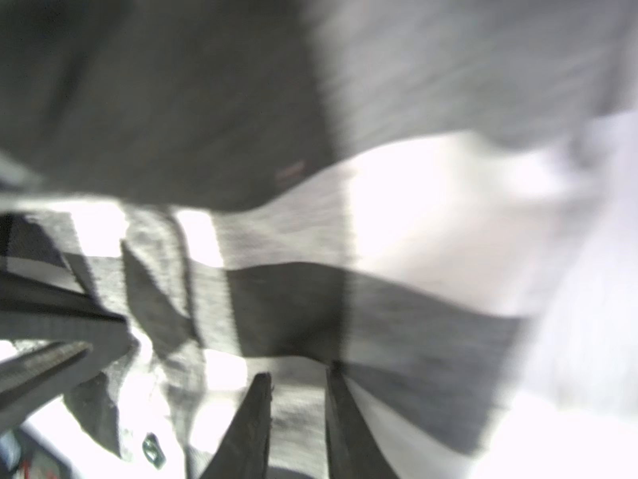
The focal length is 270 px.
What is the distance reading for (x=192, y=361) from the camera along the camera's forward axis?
0.120 metres

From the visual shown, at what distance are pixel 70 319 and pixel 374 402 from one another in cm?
11.7

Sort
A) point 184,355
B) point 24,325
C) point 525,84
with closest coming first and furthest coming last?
point 525,84 < point 24,325 < point 184,355

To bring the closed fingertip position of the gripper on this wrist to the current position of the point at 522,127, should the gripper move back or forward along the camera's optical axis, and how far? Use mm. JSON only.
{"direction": "back", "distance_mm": 31}

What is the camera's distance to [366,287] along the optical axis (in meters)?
0.093

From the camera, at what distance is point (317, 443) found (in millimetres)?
104

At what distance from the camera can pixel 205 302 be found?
11.0 cm

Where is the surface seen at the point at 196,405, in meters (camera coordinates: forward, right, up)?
(0.122, -0.057, -0.072)

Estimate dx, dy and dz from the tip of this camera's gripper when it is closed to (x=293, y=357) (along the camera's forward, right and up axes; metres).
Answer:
(0.015, -0.001, 0.003)

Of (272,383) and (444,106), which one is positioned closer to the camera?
(444,106)

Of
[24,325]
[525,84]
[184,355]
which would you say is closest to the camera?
[525,84]

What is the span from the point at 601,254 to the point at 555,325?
2.3 centimetres

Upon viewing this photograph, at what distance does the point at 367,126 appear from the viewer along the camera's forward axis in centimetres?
6.8

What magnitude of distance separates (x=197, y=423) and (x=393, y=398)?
0.288 ft

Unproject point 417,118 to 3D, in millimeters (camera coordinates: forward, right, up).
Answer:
(66, 23, 27)

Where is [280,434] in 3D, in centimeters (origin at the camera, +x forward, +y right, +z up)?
(10.6, -1.5, -7.1)

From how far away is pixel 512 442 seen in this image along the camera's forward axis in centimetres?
9.8

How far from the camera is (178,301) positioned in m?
0.113

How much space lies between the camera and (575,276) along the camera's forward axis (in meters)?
0.080

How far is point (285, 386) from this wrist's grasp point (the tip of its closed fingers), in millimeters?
18

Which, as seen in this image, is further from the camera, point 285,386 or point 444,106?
point 285,386

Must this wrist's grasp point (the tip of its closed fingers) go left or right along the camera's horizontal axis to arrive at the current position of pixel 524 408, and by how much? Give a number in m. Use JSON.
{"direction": "right", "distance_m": 0.075}

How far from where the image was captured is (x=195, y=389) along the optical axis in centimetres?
12.2

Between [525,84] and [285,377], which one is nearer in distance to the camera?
[525,84]
